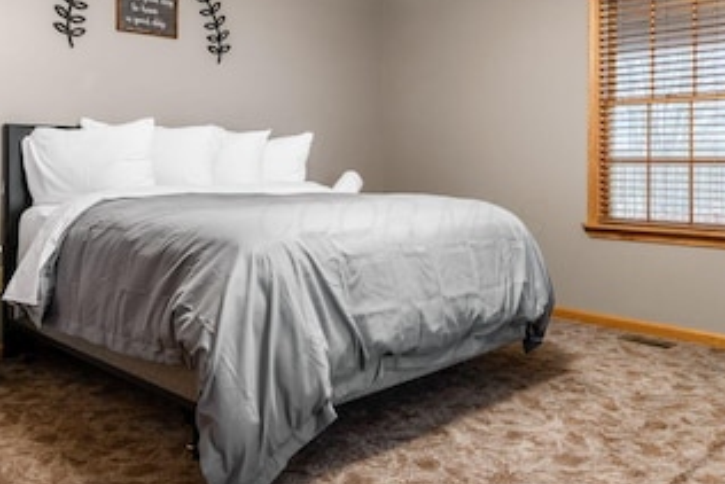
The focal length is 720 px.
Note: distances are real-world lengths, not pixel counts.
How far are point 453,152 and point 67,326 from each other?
2.96m

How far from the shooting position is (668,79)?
12.8 feet

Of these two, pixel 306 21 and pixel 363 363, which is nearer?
pixel 363 363

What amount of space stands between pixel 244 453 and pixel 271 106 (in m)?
3.14

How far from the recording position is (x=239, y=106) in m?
4.58

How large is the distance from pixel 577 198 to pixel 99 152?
2718mm

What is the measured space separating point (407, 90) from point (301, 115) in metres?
0.86

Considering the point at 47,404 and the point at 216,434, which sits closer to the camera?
the point at 216,434

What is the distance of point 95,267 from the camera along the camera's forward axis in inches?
106

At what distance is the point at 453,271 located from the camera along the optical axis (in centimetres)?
275

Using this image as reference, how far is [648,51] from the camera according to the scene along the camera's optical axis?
3964 millimetres

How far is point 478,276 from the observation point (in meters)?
2.86

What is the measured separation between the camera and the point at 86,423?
2.75 m

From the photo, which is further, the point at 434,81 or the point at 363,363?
the point at 434,81

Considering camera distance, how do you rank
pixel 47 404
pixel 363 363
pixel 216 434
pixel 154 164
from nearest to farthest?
pixel 216 434
pixel 363 363
pixel 47 404
pixel 154 164

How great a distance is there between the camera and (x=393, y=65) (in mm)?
5360

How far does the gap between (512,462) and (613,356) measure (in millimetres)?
1465

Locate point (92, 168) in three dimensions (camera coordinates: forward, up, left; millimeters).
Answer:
(3568, 363, 1306)

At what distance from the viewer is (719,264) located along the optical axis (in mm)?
3746

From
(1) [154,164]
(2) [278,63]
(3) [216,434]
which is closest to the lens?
(3) [216,434]

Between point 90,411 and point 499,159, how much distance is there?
9.71 feet

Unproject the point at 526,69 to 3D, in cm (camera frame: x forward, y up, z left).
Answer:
(452, 111, -106)

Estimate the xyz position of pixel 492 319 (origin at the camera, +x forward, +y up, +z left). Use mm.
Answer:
(2900, -313, -530)
